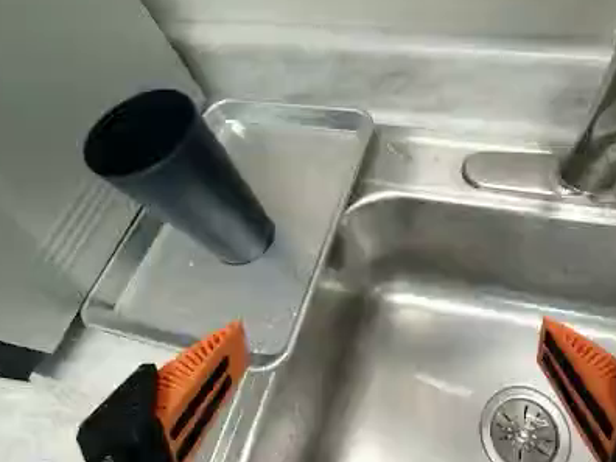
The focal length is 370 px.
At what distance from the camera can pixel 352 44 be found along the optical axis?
0.431m

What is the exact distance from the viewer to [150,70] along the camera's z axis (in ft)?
1.509

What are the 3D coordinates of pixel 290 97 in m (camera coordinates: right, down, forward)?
(-0.021, -0.179, 0.526)

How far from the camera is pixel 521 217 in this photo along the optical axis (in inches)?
14.53

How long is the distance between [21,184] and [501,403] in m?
0.572

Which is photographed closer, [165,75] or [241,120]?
[165,75]

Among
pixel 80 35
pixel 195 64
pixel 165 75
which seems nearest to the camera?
pixel 80 35

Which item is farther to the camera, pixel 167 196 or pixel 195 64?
pixel 195 64

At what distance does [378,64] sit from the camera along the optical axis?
43.2 centimetres

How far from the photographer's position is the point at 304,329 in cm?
39.0

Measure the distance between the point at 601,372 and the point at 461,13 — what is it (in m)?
0.384

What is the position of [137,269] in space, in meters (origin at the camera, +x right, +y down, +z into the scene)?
(-0.186, 0.046, 0.467)

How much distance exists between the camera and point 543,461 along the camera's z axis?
0.411 meters

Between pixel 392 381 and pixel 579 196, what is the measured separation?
34.5 cm

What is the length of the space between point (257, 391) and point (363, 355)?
0.687 feet

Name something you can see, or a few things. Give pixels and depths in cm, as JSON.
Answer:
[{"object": "sink", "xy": [391, 430], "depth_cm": 48.3}, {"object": "cup", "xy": [207, 199], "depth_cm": 33.3}, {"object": "tray", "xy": [297, 167], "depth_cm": 48.0}]

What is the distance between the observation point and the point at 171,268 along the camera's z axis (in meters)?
0.456

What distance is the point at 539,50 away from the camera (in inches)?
13.77
